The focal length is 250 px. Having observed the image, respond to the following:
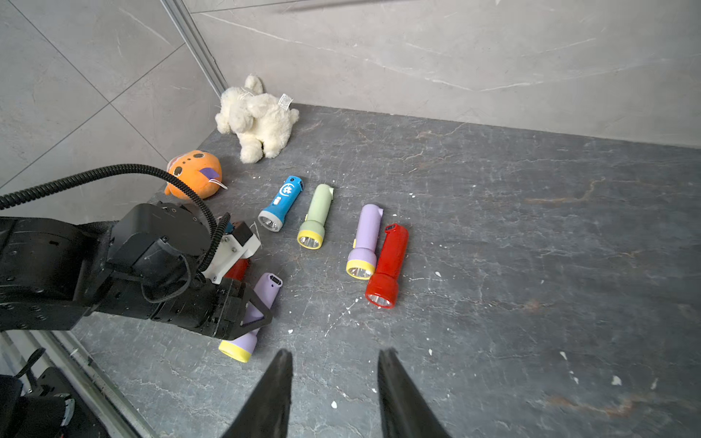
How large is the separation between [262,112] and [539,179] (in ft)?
1.831

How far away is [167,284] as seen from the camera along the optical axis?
0.224m

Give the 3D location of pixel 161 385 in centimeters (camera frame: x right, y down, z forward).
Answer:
(-27.6, 24.3, 38.6)

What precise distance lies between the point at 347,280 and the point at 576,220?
362 mm

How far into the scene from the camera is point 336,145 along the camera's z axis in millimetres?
585

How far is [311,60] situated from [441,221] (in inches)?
18.53

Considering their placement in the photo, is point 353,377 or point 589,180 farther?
point 589,180

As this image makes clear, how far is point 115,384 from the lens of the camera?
40.3 cm

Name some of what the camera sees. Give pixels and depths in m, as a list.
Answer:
- lilac flashlight [267, 290]: 0.402 m

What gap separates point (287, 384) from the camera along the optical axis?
8.4 centimetres

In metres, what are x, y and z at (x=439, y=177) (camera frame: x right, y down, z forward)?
(0.195, -0.075, 0.470)

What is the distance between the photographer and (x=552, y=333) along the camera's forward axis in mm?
309

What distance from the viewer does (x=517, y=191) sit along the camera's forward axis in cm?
42.0

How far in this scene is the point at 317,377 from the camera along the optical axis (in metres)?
0.344

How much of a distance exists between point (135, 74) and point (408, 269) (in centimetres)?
78.6

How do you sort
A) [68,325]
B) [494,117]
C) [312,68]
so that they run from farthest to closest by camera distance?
[312,68], [494,117], [68,325]

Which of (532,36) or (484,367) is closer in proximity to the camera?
(484,367)

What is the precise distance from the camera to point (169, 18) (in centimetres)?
65.2
